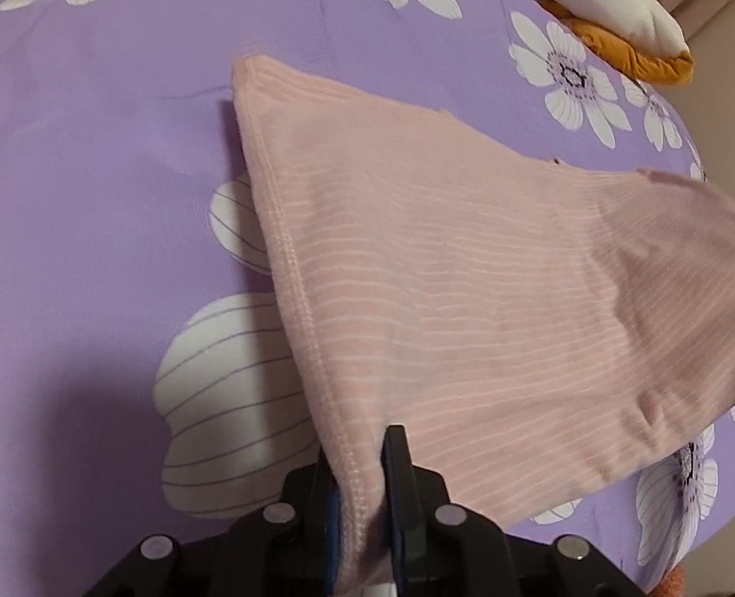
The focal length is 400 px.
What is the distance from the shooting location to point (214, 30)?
0.22 metres

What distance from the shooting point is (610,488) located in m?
0.19

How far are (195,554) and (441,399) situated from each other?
0.373ft

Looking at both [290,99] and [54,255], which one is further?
[290,99]

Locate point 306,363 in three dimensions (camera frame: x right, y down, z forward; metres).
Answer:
(-0.017, 0.018, 0.112)

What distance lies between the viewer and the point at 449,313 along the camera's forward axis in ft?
0.58

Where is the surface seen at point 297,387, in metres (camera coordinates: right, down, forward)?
(-0.025, 0.032, 0.141)

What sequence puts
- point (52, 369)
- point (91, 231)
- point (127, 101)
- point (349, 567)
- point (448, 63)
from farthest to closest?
point (448, 63)
point (127, 101)
point (91, 231)
point (52, 369)
point (349, 567)

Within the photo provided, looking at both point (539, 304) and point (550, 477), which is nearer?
point (550, 477)

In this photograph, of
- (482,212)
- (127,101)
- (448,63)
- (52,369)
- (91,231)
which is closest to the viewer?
(52,369)

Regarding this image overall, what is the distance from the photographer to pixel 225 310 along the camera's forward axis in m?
0.14

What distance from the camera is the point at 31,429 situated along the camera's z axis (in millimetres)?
92

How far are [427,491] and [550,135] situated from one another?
1.315 feet

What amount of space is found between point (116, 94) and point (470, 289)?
21.8cm

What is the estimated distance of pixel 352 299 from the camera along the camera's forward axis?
12.9 centimetres

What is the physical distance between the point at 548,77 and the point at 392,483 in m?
0.54

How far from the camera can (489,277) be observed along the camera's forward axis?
203 millimetres

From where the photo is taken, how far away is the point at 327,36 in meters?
0.27

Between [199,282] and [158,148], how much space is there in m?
0.08

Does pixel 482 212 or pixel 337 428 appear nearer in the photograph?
pixel 337 428

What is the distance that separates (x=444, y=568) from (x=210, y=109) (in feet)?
0.73

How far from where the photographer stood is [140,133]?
0.530 ft

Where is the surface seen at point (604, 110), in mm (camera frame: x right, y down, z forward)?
(339, -281, 458)
